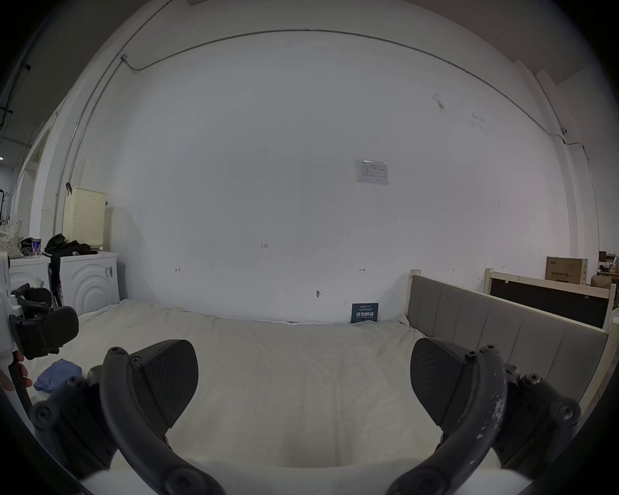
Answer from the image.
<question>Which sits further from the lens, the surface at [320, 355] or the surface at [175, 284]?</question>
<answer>That would be the surface at [175, 284].</answer>
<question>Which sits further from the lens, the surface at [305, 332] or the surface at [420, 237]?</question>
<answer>That would be the surface at [420, 237].</answer>
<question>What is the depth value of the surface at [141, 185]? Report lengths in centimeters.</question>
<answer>Around 116.6 cm.</answer>
